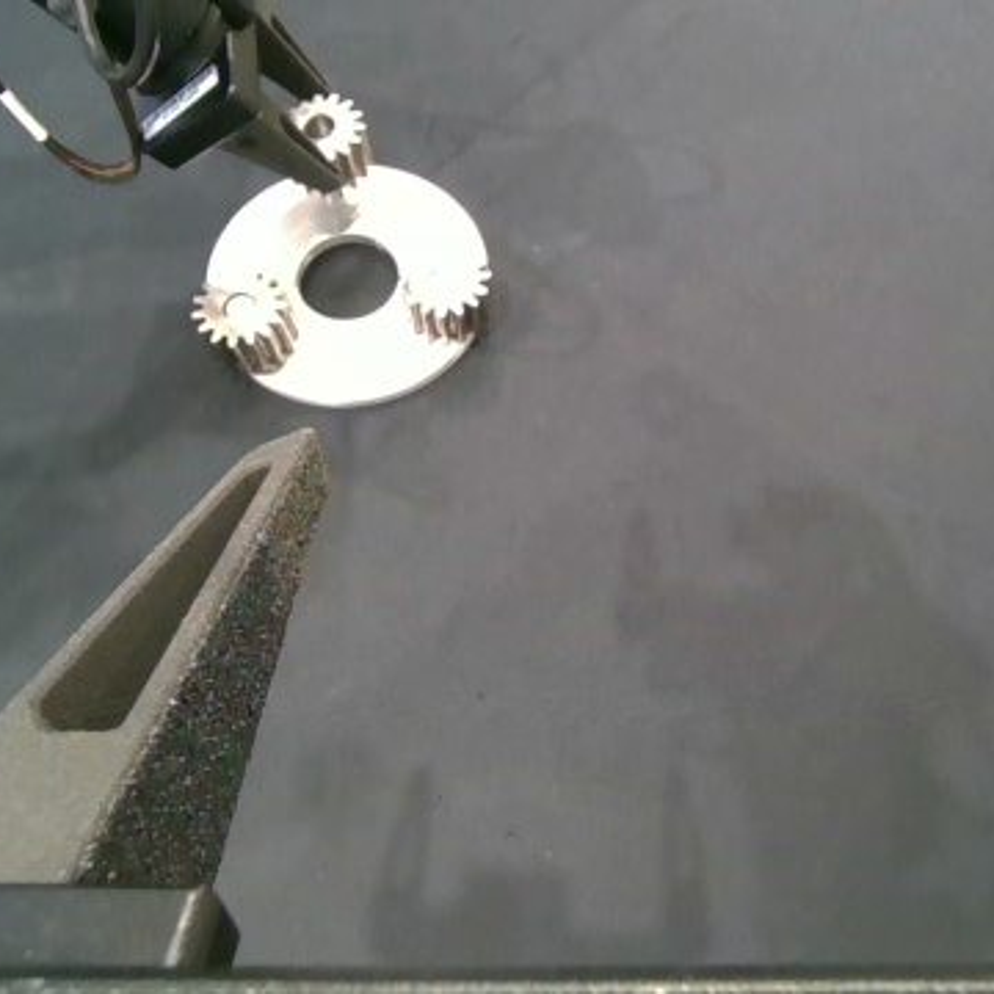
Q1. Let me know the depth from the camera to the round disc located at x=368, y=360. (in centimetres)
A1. The round disc located at x=368, y=360 sits about 43.1 cm away.

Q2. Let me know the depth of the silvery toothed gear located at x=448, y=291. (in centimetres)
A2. The silvery toothed gear located at x=448, y=291 sits about 42.8 cm away.

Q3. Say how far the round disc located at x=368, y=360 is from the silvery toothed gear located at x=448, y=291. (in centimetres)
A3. Just about 5.1 cm.

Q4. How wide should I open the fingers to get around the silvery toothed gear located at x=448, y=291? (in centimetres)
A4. Somewhere near 3.7 cm.

